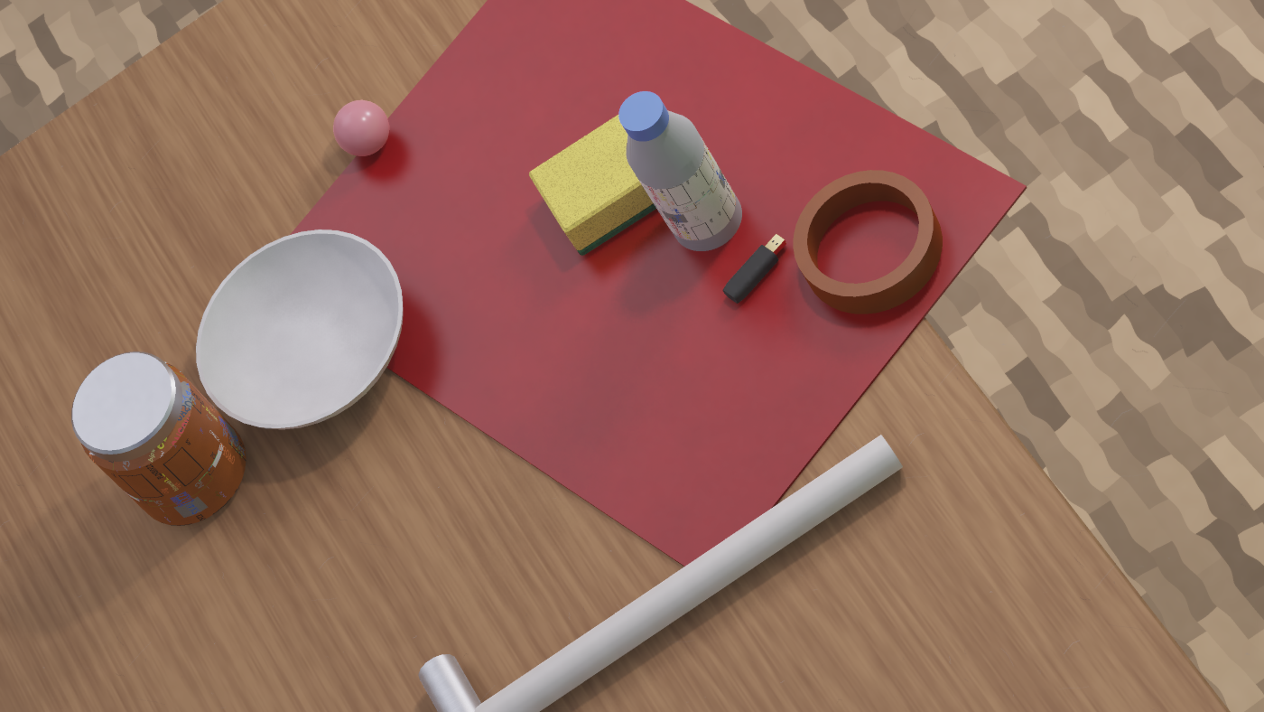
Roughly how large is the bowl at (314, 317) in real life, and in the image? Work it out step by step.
True span ≈ 15.4 cm
Edges: (214, 402), (386, 258)
Apparent span = √((386 − 214)² + (402 − 258)²) = 224 px
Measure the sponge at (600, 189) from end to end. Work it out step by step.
True span ≈ 6.8 cm
Edges: (572, 145), (625, 227)
Apparent span = √((625 − 572)² + (227 − 145)²) = 98 px
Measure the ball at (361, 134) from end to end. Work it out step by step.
True span ≈ 3.9 cm
Edges: (361, 100), (361, 155)
Apparent span = 155 − 100 = 55 px
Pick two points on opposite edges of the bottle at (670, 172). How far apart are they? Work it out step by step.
True span ≈ 4.8 cm
Edges: (645, 189), (708, 150)
Apparent span = √((708 − 645)² + (189 − 150)²) = 74 px
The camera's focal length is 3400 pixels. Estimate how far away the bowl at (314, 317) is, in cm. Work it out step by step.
Distance from the camera = focal length × true span / apparent span = 3400 × 15.4 / 224 = 233.8 cm
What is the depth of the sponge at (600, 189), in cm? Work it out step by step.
Distance from the camera = focal length × true span / apparent span = 3400 × 6.8 / 98 = 235.9 cm
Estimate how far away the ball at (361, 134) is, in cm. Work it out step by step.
Distance from the camera = focal length × true span / apparent span = 3400 × 3.9 / 55 = 241.1 cm
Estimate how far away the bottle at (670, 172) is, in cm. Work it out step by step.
Distance from the camera = focal length × true span / apparent span = 3400 × 4.8 / 74 = 220.5 cm
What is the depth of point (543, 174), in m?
2.321
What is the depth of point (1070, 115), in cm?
310.8
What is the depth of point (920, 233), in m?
2.213
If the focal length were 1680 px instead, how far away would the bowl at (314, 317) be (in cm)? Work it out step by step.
Distance from the camera = focal length × true span / apparent span = 1680 × 15.4 / 224 = 115.5 cm
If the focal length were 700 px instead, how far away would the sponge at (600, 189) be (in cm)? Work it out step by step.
Distance from the camera = focal length × true span / apparent span = 700 × 6.8 / 98 = 48.6 cm
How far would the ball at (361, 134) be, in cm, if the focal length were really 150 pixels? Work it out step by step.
Distance from the camera = focal length × true span / apparent span = 150 × 3.9 / 55 = 10.6 cm
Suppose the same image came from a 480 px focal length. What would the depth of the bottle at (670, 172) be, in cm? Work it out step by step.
Distance from the camera = focal length × true span / apparent span = 480 × 4.8 / 74 = 31.1 cm
